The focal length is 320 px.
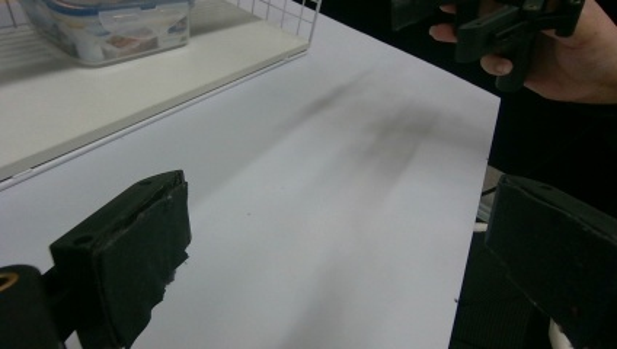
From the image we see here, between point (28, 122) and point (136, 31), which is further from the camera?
point (136, 31)

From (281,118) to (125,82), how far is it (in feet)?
0.442

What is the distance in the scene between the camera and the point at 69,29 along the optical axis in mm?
236

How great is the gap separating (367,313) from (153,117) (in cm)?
21.6

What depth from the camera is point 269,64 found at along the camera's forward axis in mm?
366

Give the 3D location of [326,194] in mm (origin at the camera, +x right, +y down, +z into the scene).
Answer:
(14, 15, 245)

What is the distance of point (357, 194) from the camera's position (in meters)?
0.254

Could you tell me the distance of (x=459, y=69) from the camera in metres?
0.601

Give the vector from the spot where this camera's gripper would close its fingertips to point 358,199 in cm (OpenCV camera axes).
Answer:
(3.0, 1.2, 13.6)

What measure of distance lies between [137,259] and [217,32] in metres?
0.366

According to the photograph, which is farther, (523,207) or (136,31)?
(136,31)

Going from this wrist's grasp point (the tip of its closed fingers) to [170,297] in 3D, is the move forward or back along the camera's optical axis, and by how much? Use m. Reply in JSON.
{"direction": "forward", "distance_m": 0.050}

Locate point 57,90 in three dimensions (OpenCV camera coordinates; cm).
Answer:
(-18.5, -6.2, 23.1)

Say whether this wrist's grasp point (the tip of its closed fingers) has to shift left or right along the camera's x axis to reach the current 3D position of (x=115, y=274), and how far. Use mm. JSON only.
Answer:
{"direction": "left", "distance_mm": 44}

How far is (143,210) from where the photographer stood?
6.5 cm

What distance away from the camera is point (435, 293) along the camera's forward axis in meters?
0.204

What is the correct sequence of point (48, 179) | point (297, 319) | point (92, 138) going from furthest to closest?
point (92, 138)
point (48, 179)
point (297, 319)

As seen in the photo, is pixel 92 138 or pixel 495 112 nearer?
pixel 92 138

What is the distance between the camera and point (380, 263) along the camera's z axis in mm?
211

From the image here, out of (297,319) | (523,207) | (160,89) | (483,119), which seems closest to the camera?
(523,207)

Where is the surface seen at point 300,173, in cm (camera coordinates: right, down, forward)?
(-0.7, -0.1, 25.4)

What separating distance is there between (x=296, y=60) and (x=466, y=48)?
242mm

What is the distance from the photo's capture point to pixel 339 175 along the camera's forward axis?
0.265 metres

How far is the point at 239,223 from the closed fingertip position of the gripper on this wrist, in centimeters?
11.1

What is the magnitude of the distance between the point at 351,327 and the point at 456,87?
41.4cm

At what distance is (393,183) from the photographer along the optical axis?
0.274m

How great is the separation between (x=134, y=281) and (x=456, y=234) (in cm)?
24.1
